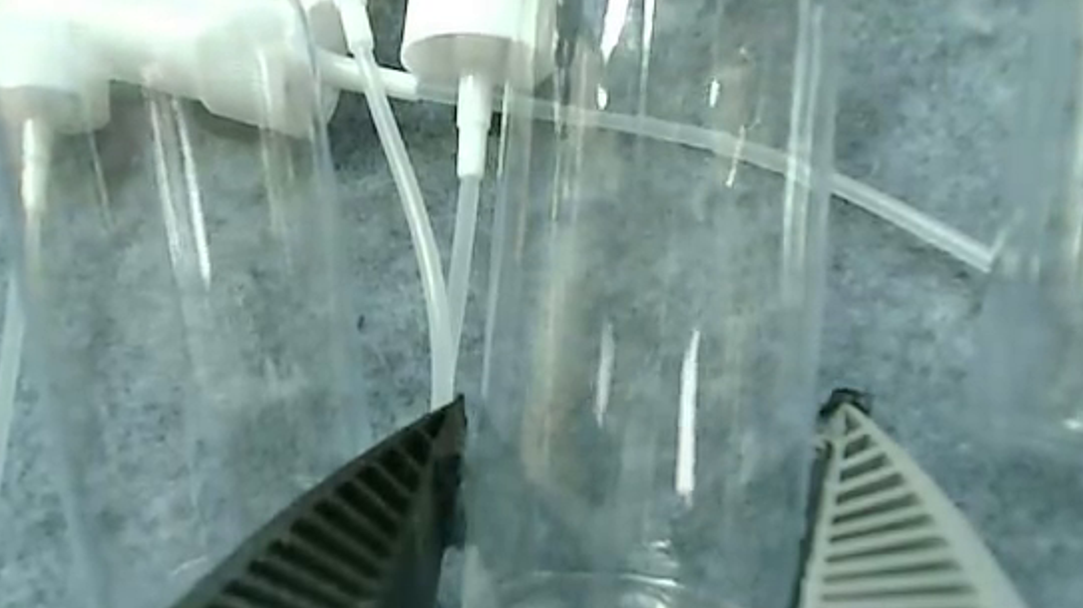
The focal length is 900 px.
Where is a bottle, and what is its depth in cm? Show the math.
Location: (637, 477)
Endpoints: (496, 238), (821, 270)
Span in pixels = √((821 - 496)² + (270 - 238)²) = 327 px
Actual span ≈ 4.8 cm
Depth = focal length × actual span / span in pixels = 900 × 4.8 / 327 = 13.2 cm
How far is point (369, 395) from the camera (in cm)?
14.8
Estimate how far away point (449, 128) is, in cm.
15.0
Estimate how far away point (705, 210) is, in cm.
12.9
